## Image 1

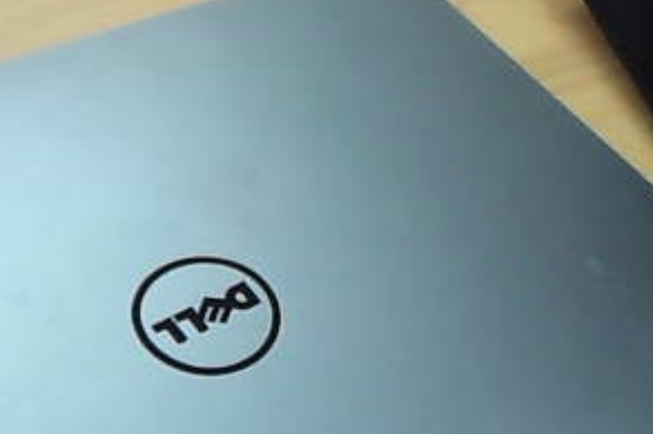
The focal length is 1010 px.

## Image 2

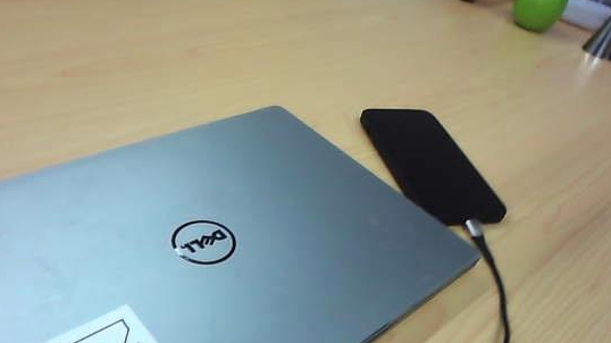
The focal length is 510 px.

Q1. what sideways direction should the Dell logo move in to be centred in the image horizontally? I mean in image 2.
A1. Right.

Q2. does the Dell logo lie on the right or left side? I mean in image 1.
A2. Left.

